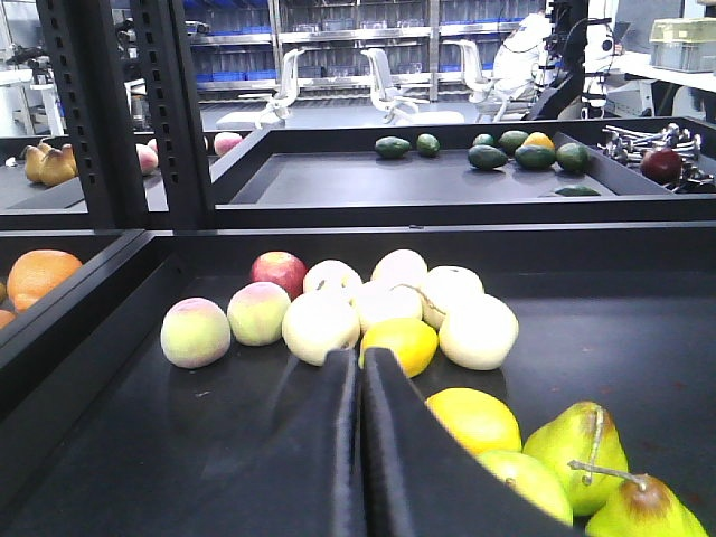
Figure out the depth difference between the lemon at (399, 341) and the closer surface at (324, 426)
roughly 48.1 cm
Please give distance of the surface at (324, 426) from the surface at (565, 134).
roughly 151.3 cm
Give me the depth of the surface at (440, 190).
roughly 119.1 cm
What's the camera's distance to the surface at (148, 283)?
roughly 75.6 cm
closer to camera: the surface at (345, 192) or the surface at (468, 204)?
the surface at (468, 204)
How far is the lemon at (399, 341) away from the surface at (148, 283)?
roughly 38.1 cm
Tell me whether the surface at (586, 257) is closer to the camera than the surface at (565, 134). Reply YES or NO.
YES
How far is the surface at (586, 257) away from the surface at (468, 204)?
roughly 19.7 cm
